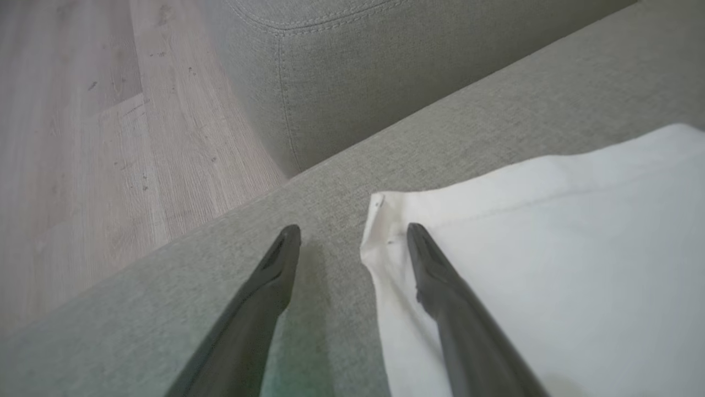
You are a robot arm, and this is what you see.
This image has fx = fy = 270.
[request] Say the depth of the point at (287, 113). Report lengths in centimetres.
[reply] 27.0
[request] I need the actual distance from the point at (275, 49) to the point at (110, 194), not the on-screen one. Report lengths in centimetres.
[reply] 58.9
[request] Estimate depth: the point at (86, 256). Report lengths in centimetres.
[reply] 52.1
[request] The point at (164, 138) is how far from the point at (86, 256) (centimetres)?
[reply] 29.9
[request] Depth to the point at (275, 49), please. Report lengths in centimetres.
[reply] 23.5
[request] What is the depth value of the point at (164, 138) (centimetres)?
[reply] 63.1
